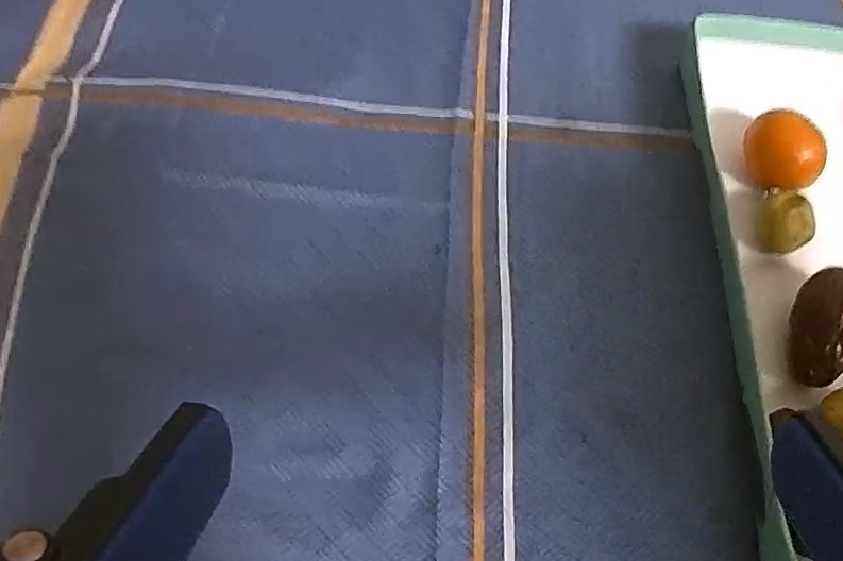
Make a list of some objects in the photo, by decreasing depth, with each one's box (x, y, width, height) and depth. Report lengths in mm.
orange fruit: [743, 109, 84, 81]; 230 mm
green fruit: [757, 191, 58, 64]; 225 mm

